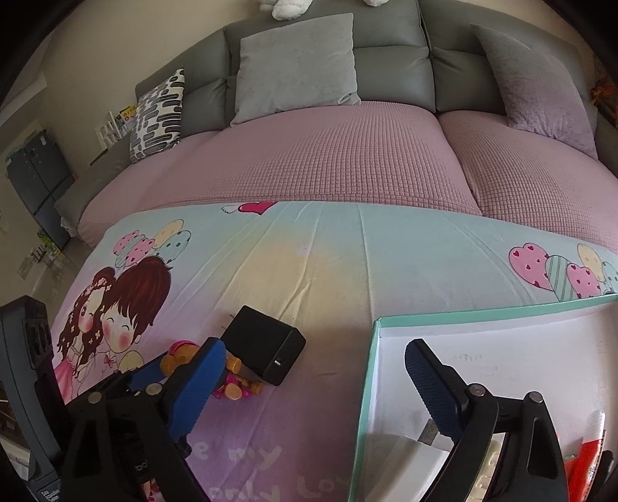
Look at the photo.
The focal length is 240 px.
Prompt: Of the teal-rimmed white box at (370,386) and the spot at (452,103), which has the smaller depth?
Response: The teal-rimmed white box at (370,386)

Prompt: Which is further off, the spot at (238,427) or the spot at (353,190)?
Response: The spot at (353,190)

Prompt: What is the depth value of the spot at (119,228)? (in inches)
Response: ~15.3 inches

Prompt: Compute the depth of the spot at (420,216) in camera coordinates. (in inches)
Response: ~9.1 inches

